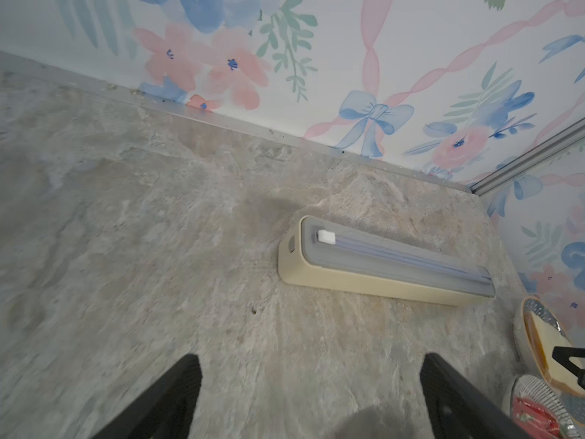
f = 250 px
Input: What advance is still needed to bring the fingertips level with the box at x=380, y=263? Give it in millimetres.
Output: Around 168 millimeters
Input: How far forward, along the gripper's axis, is the white slider at x=326, y=236 from the tips of the jaws? Give it in millimetres.
Output: Around 148 millimeters
Input: Relative to the hand, does the white slider at x=326, y=236 fall on the left or right?
Output: Right
Input: Does the box at x=380, y=263 appear on the left or right relative to the tool tip?
Output: Right
